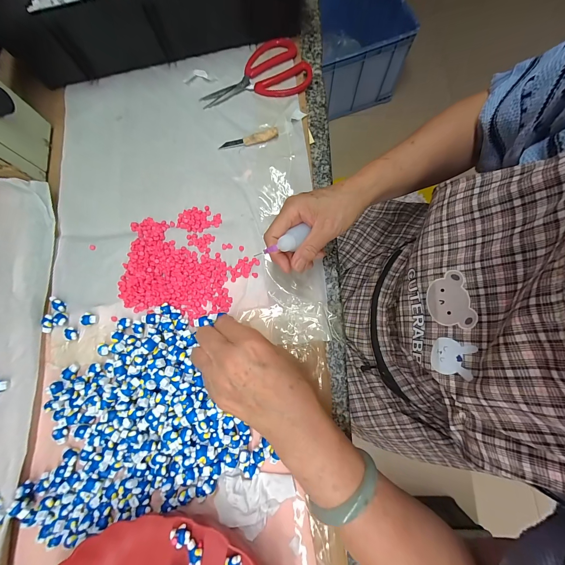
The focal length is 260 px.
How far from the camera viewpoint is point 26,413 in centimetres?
30.5

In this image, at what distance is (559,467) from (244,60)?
1.929 ft

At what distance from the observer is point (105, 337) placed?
1.063 feet

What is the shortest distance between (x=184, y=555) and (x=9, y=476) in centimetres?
21.5

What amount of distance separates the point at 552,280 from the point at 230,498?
0.326 m

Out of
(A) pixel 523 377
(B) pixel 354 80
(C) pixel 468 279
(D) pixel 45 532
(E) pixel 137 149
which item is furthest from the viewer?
(B) pixel 354 80

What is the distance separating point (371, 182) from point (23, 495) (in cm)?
50.5

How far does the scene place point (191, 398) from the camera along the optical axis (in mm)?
271

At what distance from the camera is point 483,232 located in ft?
0.735

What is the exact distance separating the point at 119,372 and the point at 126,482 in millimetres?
113

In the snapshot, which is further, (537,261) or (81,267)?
(81,267)

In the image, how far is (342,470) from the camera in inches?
8.09

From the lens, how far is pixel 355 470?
21.0cm

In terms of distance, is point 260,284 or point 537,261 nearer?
point 537,261

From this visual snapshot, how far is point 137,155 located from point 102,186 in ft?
0.221

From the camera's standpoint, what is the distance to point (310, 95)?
393 mm

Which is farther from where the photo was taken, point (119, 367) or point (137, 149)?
point (137, 149)

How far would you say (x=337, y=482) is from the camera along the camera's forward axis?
20.2cm

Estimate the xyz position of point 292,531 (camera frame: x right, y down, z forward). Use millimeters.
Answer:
(11, 262, 272)

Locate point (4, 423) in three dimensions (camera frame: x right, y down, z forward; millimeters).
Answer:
(-323, 164, 302)

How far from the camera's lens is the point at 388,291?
1.280 feet

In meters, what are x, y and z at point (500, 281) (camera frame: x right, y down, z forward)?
(0.176, -0.001, 0.209)

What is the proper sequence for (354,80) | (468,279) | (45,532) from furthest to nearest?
(354,80) → (45,532) → (468,279)
